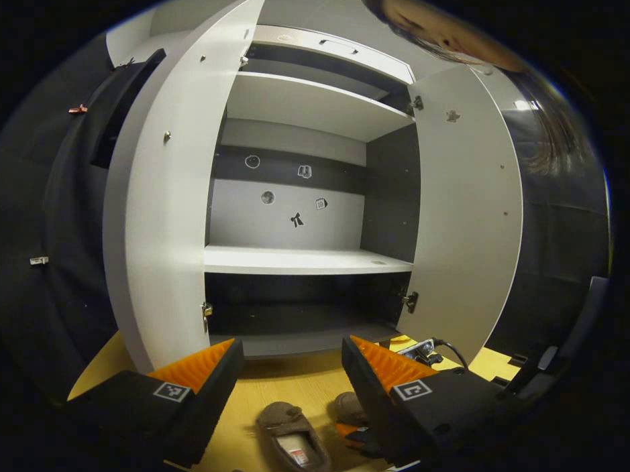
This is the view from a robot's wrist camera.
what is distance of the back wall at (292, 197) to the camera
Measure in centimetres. 64.5 centimetres
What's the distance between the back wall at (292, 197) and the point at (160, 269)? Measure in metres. 0.544 metres
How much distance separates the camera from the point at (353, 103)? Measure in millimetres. 447 millimetres
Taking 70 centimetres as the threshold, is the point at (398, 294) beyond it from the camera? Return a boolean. False
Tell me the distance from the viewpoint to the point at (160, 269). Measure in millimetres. 127 millimetres
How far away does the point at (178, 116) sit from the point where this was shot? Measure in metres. 0.114 metres
